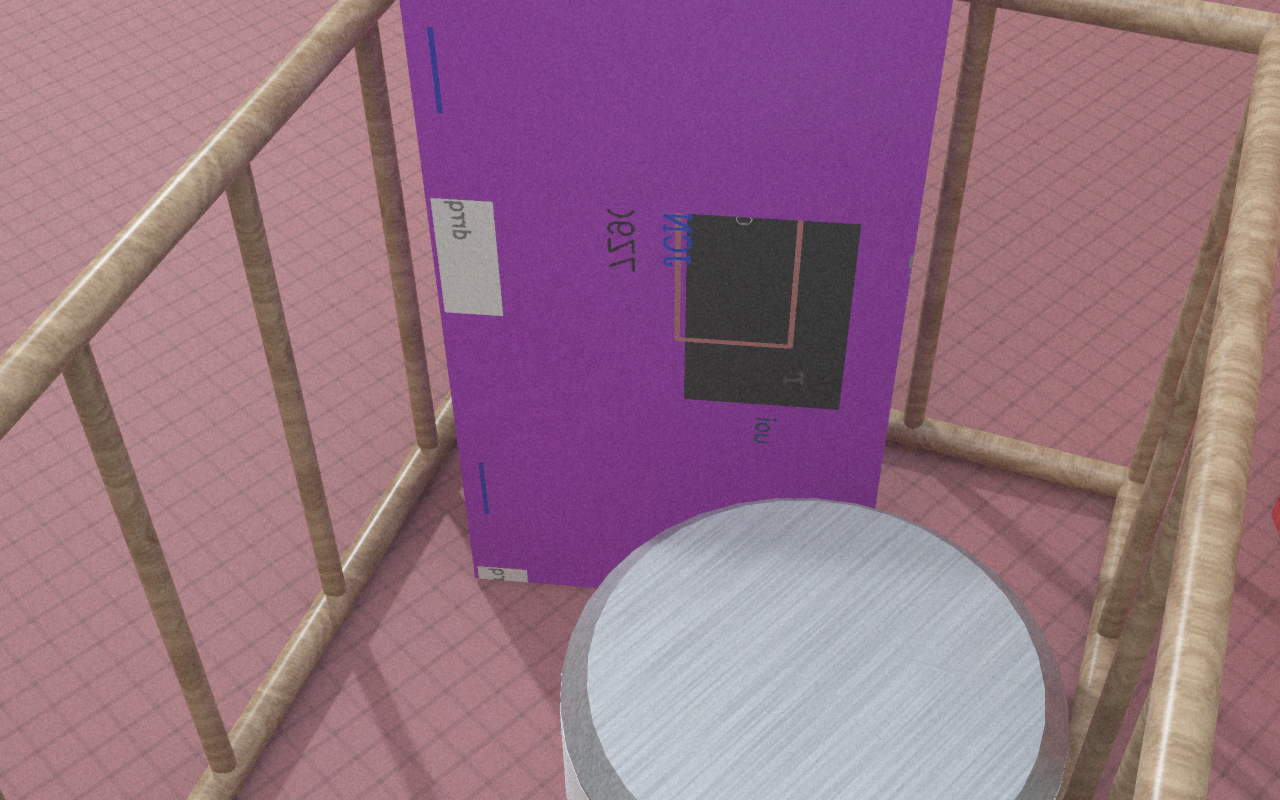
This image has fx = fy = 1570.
Prompt: Tell me the distance from the camera to the spot at x=770, y=696. Roughly is fine.
Response: approx. 224 millimeters

Prompt: Relative to the camera, is the spot at x=804, y=535 farther off than the spot at x=1235, y=658?
Response: no

Prompt: how far apart the spot at x=647, y=641 and the spot at x=1067, y=771
Roughly is fine.
Response: approx. 140 millimeters

Prompt: distance the spot at x=804, y=535 and the spot at x=770, y=696
Roughly is fine.
Response: approx. 31 millimeters

Prompt: How far apart, point to point, are the spot at x=282, y=725 and the spot at x=1235, y=658? Roughly is fine.
Response: approx. 218 millimeters

